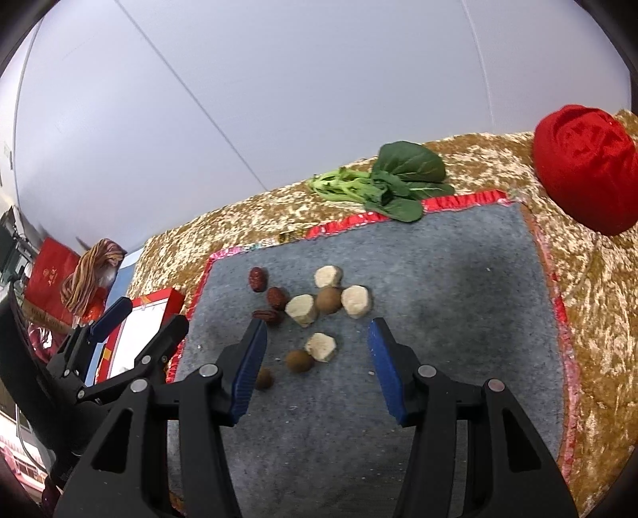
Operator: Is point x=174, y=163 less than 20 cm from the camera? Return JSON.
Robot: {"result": false}
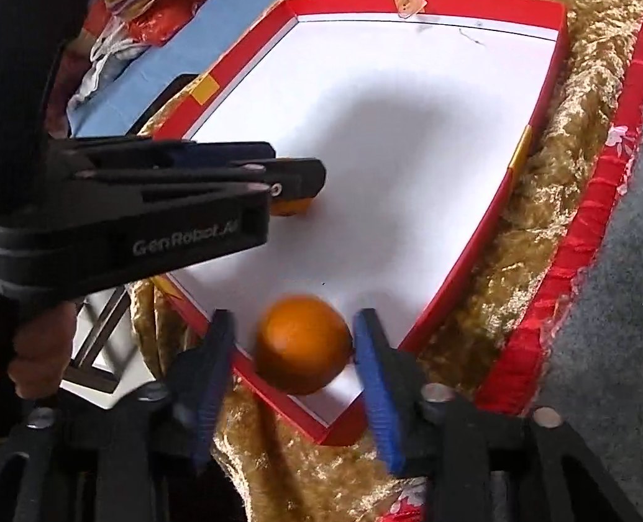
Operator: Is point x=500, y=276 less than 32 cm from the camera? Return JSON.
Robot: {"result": true}
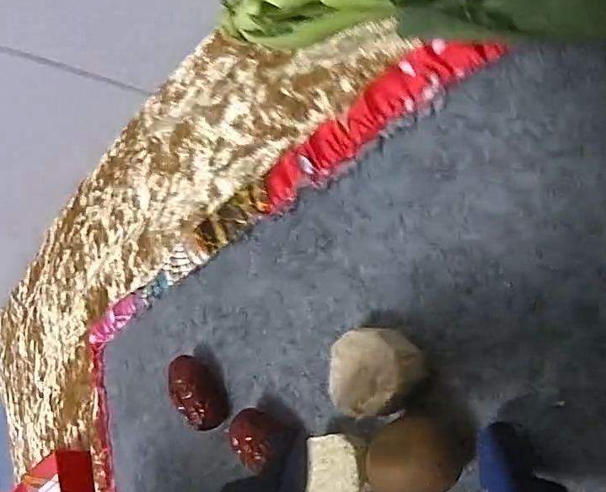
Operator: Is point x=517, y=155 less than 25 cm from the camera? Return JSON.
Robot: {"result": true}
